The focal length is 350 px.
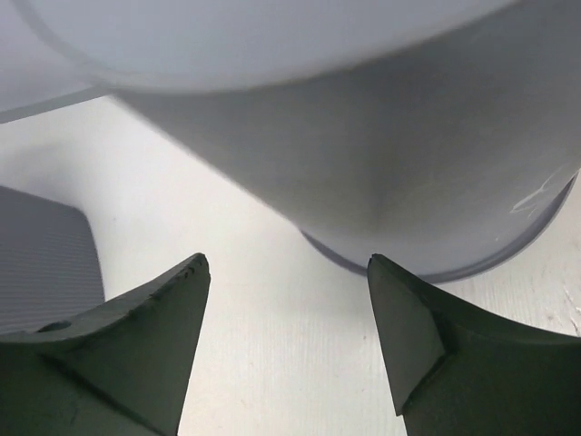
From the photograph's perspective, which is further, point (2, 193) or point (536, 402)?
point (2, 193)

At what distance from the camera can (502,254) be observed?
26.7cm

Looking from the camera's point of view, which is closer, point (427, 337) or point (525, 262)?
point (427, 337)

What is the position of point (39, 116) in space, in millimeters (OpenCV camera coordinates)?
(-394, -162, 545)

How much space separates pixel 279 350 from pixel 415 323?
0.803 feet

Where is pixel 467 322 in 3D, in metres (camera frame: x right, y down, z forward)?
(0.039, 0.023, 0.078)

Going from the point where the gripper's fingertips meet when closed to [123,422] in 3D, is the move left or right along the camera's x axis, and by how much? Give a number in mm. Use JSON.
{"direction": "left", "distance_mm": 36}

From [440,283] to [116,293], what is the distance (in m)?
0.35

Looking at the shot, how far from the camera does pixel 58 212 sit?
1.296 ft

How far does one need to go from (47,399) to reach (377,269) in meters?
0.11

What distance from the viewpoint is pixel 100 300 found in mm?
399

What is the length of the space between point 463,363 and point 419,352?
0.02 meters

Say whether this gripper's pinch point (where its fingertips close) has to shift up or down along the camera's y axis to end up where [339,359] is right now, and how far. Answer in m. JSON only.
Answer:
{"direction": "down", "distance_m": 0.100}

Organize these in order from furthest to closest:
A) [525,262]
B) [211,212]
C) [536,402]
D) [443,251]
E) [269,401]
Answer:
1. [211,212]
2. [269,401]
3. [525,262]
4. [443,251]
5. [536,402]

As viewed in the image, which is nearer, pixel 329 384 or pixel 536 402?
pixel 536 402

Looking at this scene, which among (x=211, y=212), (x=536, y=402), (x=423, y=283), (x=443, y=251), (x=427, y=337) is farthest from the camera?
(x=211, y=212)

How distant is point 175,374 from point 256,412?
0.24 meters

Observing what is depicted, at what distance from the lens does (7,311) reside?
12.16 inches

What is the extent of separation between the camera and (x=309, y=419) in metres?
0.30

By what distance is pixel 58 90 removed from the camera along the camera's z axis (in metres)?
0.50

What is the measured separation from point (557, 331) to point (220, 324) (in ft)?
0.91

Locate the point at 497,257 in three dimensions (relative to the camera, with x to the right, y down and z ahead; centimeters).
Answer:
(15.7, 2.8, 26.9)

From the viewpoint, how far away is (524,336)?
0.07 metres

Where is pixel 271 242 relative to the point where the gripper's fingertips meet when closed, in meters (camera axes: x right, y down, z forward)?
(-0.018, 0.004, 0.193)

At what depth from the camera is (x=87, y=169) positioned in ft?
1.54

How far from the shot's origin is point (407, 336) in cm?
10.3

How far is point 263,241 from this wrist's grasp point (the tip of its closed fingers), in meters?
0.20
